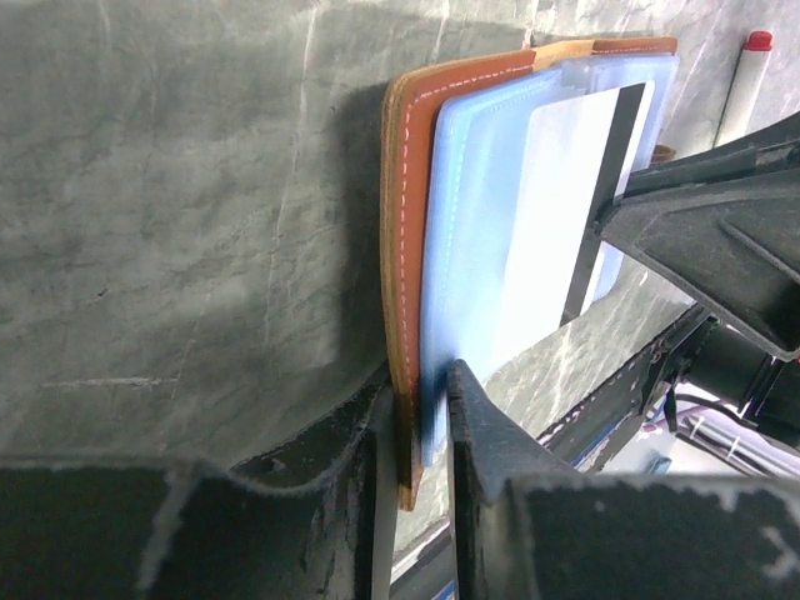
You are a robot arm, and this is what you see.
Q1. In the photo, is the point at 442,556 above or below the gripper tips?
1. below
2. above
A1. 1

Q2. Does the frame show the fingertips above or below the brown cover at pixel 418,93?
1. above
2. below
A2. 2

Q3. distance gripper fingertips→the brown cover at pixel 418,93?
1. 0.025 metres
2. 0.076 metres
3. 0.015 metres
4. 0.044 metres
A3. 2

